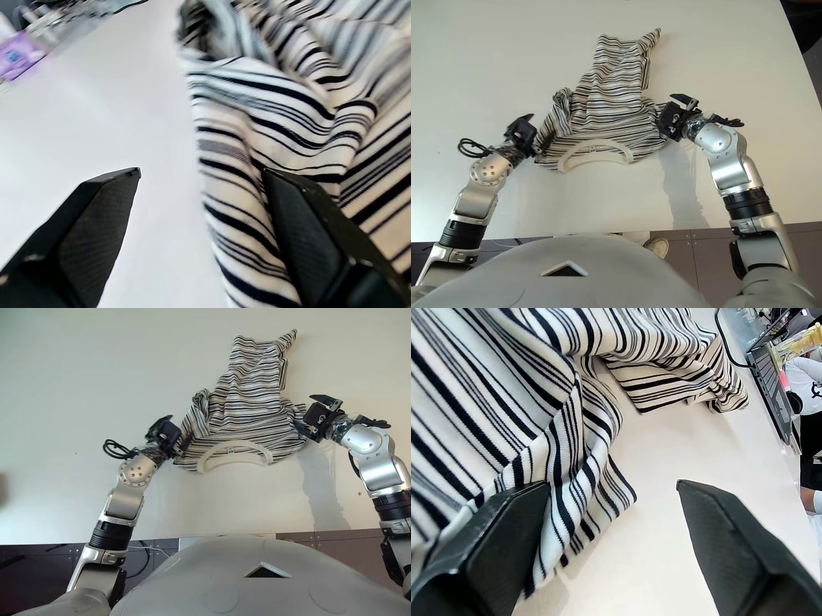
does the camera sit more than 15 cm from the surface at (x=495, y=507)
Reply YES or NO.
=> NO.
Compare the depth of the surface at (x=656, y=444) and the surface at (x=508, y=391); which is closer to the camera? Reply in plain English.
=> The surface at (x=508, y=391) is closer.
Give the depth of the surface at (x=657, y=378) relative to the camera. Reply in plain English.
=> 17.0 cm or so.
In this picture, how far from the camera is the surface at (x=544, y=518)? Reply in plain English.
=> Roughly 8.9 cm.
